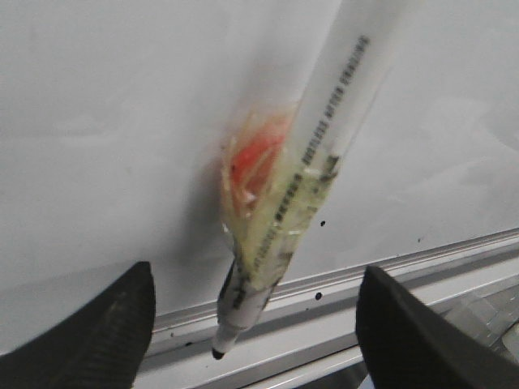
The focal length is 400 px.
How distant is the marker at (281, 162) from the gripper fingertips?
1.7 in

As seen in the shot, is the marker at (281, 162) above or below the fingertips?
above

